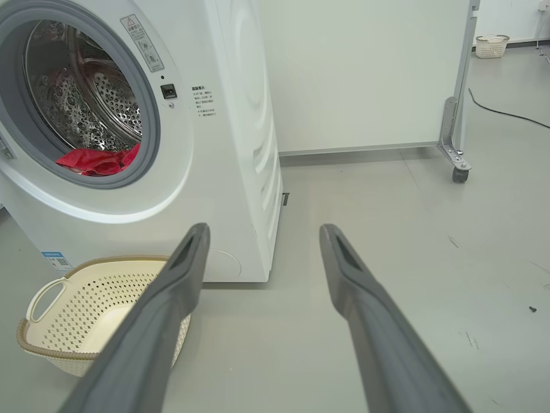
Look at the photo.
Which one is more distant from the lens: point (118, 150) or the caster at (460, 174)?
caster at (460, 174)
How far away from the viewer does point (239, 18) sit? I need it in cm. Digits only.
55.1
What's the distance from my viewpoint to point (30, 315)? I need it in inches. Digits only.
19.6
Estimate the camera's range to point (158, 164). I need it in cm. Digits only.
53.4
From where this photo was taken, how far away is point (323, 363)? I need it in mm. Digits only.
531
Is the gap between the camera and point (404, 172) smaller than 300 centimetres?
Yes.
